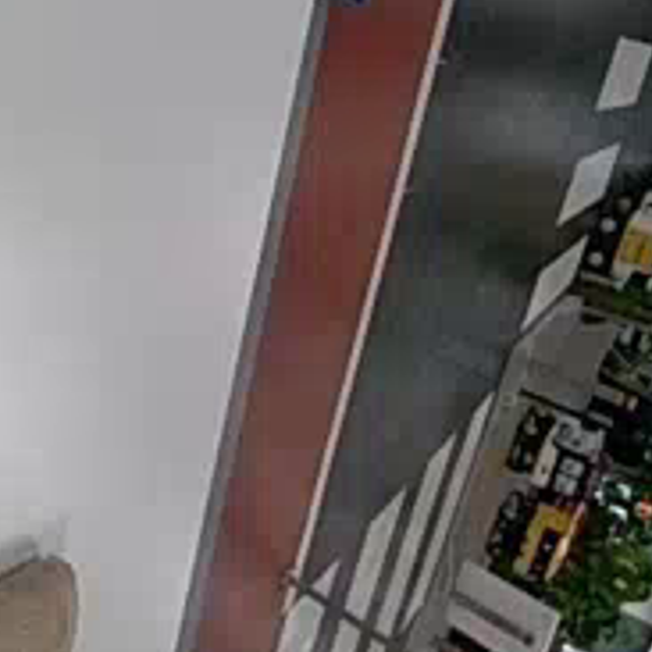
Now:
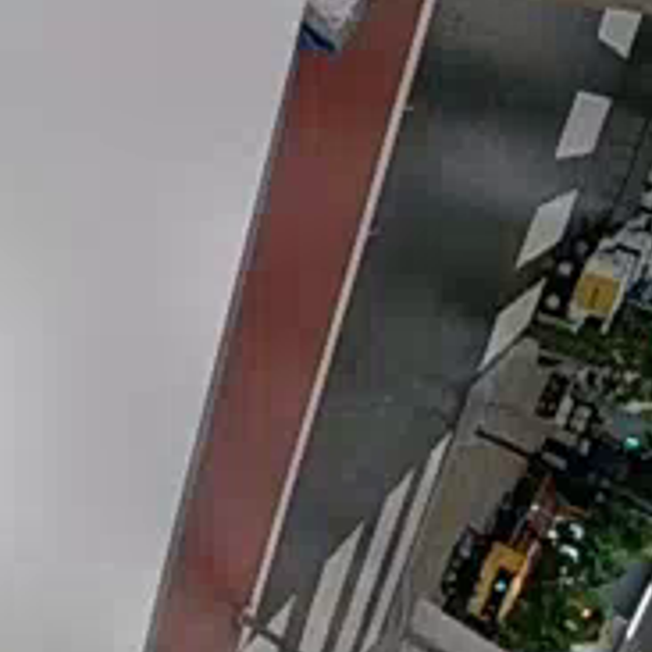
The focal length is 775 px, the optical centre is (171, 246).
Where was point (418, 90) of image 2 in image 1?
[452, 41]
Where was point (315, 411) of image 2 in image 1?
[355, 372]
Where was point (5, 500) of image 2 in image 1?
[37, 421]
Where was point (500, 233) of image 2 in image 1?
[540, 189]
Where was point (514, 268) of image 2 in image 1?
[556, 226]
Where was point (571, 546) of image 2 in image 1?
[619, 506]
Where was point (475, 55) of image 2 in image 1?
[511, 2]
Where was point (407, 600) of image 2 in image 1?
[453, 561]
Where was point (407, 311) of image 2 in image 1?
[447, 269]
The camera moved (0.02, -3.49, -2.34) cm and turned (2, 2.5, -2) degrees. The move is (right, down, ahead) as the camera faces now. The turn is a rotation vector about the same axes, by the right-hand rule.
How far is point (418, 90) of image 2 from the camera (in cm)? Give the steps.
In image 1: (452, 41)
Lens distortion: small
Without the rotation = (452, 41) rotated by (-2, -2.5, 2) degrees = (418, 82)
Parallax in y = 82 - 90 = -8 px, too small to triangulate
Estimated depth: about 306.7 cm
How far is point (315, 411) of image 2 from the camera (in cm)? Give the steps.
In image 1: (355, 372)
Lens distortion: small
Without the rotation = (355, 372) rotated by (-2, -2.5, 2) degrees = (316, 404)
Parallax in y = 404 - 411 = -7 px, too small to triangulate
Estimated depth: about 329.8 cm
